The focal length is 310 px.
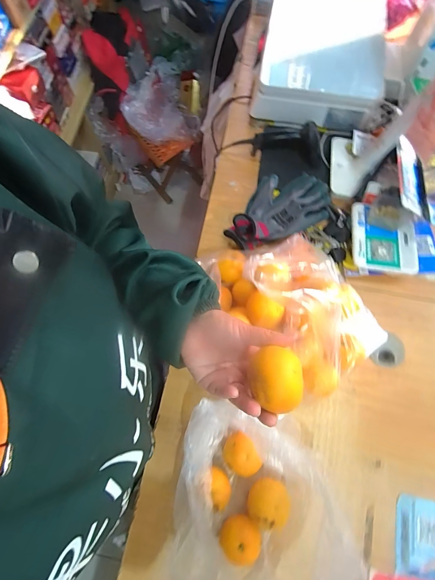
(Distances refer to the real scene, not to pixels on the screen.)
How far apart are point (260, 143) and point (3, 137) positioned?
564 millimetres

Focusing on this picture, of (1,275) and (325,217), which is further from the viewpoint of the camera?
(325,217)

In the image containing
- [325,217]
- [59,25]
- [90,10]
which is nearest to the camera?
[325,217]

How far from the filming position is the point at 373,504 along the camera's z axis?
0.486 m

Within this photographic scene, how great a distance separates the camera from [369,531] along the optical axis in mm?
469

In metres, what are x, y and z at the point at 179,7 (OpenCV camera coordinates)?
(-0.213, -1.577, 1.749)

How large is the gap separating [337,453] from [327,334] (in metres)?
0.202

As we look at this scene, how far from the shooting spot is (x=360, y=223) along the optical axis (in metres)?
0.601

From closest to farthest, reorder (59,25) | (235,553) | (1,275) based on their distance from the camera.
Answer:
1. (1,275)
2. (235,553)
3. (59,25)

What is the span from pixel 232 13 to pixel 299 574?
4.496ft

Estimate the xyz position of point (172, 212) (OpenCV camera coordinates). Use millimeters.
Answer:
(-237, -404, 1631)

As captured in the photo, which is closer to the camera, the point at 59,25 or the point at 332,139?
the point at 332,139

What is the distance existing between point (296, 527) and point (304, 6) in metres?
1.132

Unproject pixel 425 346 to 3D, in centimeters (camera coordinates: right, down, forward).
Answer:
(37.8, 10.2, 56.8)

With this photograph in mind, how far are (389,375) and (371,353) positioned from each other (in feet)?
0.149

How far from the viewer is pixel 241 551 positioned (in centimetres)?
42.3

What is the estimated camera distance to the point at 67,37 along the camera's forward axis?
3.796ft

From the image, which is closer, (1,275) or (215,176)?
(1,275)

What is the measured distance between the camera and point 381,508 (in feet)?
1.583

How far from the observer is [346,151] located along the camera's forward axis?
67.5 cm

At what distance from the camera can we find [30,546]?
0.197m

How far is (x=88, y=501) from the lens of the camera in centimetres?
23.2

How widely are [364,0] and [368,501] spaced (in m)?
1.076
